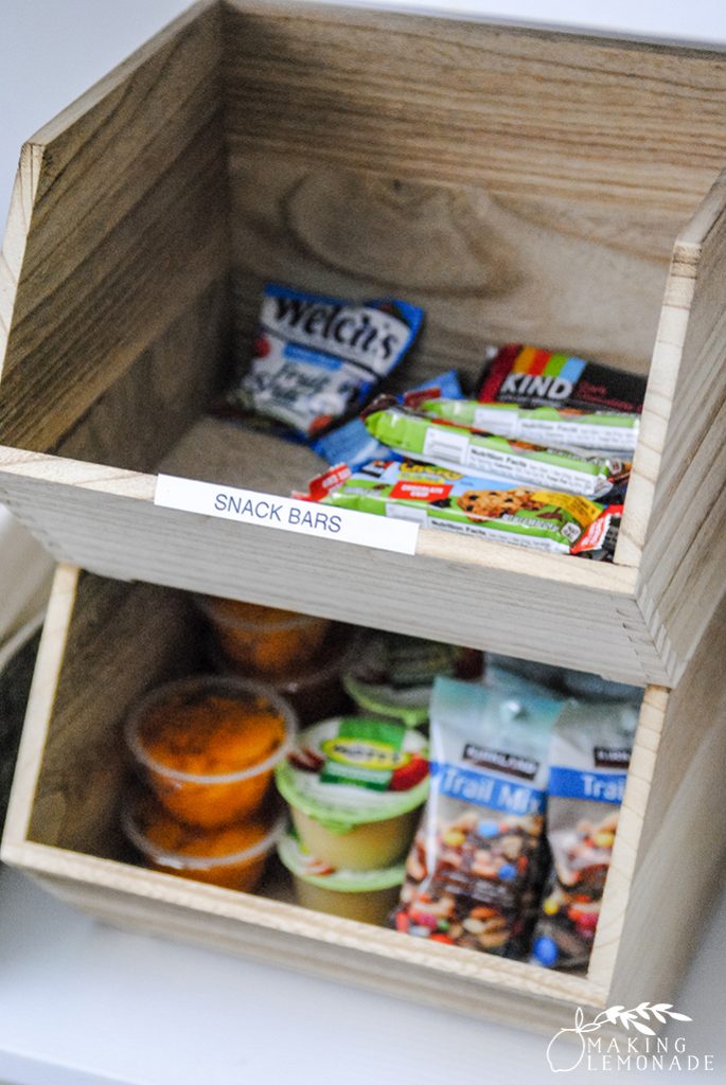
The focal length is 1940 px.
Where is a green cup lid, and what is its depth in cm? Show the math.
Pixel: (355, 771)
Edges: (276, 779), (427, 764)
Size in pixels = √((427 - 276)² + (779 - 764)²) = 152 px
Actual size ≈ 8.1 cm
Depth = focal length × actual size / size in pixels = 1940 × 8.1 / 152 = 103.4 cm
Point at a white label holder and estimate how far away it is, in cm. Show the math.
Pixel: (286, 513)
Edges: (156, 490), (414, 539)
Size in pixels = √((414 - 156)² + (539 - 490)²) = 263 px
Actual size ≈ 11.2 cm
Depth = focal length × actual size / size in pixels = 1940 × 11.2 / 263 = 82.6 cm
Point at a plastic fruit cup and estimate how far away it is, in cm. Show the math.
Pixel: (211, 747)
Edges: (139, 766), (296, 723)
Size in pixels = √((296 - 139)² + (766 - 723)²) = 163 px
Actual size ≈ 8.7 cm
Depth = focal length × actual size / size in pixels = 1940 × 8.7 / 163 = 103.5 cm
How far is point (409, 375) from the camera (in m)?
1.12
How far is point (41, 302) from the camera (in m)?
0.90
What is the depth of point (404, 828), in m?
1.02
